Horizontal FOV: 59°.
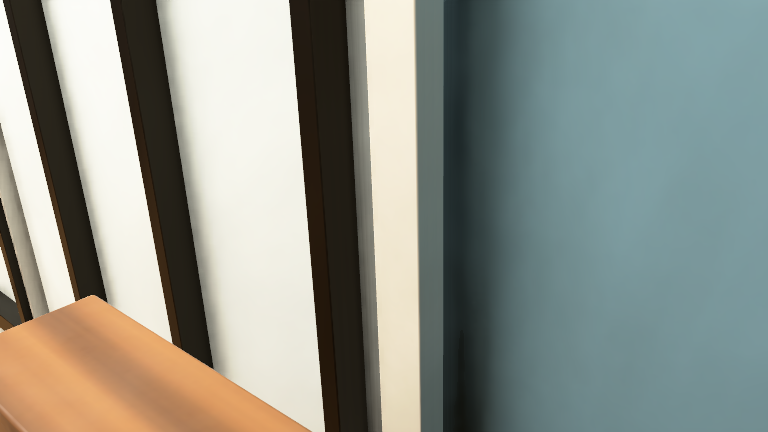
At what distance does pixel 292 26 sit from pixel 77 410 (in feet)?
1.18

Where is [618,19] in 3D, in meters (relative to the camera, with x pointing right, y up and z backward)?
(0.161, 0.135, -0.469)

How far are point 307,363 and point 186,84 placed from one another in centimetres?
33.3

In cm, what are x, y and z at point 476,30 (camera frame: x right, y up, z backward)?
(7.4, 14.9, -54.6)

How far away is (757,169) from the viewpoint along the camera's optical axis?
0.44 m

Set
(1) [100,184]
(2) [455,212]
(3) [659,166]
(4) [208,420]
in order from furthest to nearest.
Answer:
(1) [100,184]
(2) [455,212]
(3) [659,166]
(4) [208,420]

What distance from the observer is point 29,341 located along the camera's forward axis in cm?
31.0

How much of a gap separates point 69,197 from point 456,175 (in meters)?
0.66

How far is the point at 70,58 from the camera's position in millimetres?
904

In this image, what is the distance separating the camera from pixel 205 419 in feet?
0.84

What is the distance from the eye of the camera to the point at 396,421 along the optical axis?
0.65 m

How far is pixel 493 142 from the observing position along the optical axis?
1.869ft

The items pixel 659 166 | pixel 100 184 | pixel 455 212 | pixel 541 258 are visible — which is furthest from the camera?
pixel 100 184

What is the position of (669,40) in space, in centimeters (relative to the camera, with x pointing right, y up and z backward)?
(18.9, 11.6, -45.1)

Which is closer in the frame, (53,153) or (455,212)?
(455,212)

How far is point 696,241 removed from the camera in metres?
0.48

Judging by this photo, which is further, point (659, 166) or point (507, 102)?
point (507, 102)

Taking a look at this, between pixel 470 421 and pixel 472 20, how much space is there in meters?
0.40

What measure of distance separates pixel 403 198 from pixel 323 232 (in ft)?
0.29

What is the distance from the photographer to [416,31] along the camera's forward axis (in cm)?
48.8

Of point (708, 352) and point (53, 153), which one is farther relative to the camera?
point (53, 153)

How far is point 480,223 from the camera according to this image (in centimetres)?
60.7

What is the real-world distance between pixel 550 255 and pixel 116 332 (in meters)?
0.36
